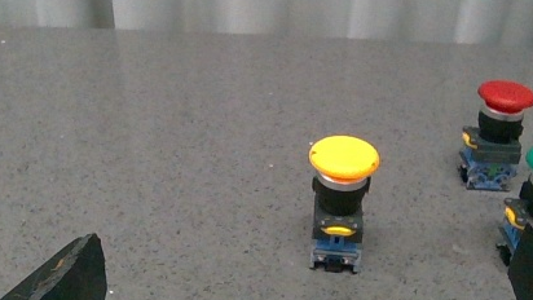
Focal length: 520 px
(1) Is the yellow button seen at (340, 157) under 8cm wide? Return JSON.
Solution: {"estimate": true}
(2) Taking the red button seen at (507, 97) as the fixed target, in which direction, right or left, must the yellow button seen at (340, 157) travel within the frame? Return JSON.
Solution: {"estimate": "right"}
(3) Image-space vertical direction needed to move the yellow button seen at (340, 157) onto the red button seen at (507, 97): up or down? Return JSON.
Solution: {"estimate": "up"}
